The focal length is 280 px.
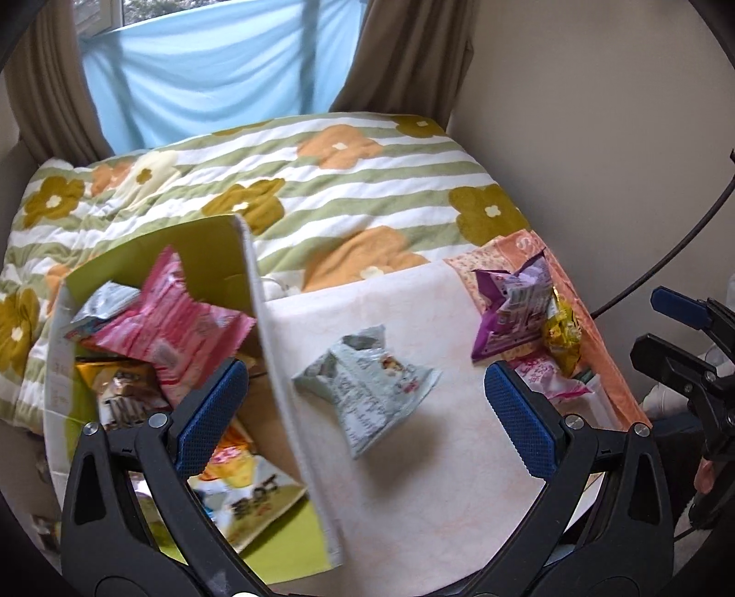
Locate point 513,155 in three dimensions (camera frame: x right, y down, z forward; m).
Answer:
(0.568, -0.486, 0.907)

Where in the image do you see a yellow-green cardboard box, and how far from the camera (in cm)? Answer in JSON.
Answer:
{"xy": [275, 368], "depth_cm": 17.3}

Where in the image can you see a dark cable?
(665, 258)

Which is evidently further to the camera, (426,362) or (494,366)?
(426,362)

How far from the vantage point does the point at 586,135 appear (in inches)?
22.99

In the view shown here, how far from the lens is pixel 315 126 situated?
929 millimetres

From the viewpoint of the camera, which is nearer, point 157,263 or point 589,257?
point 157,263

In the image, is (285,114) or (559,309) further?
(285,114)

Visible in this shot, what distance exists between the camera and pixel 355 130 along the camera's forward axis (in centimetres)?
95.0

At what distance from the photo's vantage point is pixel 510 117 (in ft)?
2.800

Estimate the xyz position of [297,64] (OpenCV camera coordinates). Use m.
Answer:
(-0.321, -1.011, 1.008)

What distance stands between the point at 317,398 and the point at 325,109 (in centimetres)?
141.9

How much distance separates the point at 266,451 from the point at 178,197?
78.7 centimetres

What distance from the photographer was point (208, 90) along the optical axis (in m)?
0.929

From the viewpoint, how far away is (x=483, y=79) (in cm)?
90.0

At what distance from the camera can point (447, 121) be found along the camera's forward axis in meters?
1.187

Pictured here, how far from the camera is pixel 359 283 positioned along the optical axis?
1.272ft

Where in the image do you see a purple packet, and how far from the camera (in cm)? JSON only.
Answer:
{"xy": [510, 312], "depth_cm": 29.4}

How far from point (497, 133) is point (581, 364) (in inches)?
38.68

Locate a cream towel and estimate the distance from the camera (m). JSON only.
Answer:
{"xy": [414, 482], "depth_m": 0.236}

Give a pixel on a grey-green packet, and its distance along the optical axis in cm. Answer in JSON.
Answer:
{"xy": [367, 390], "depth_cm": 23.3}

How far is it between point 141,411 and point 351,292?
0.291 meters
